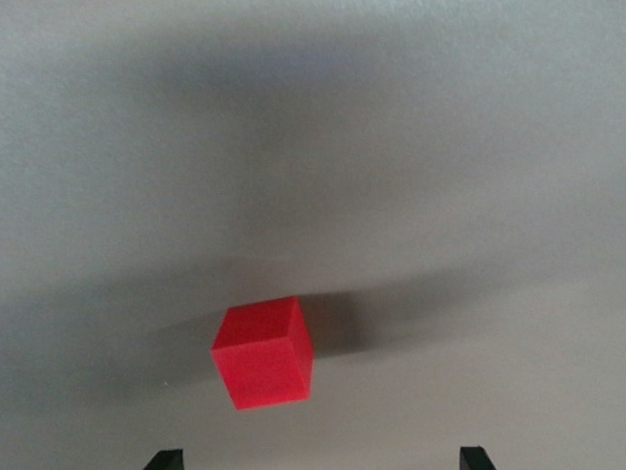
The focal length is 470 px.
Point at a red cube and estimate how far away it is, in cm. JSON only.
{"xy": [264, 354], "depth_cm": 19.5}
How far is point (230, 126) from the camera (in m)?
0.18
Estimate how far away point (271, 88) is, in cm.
17.8
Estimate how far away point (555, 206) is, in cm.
20.1
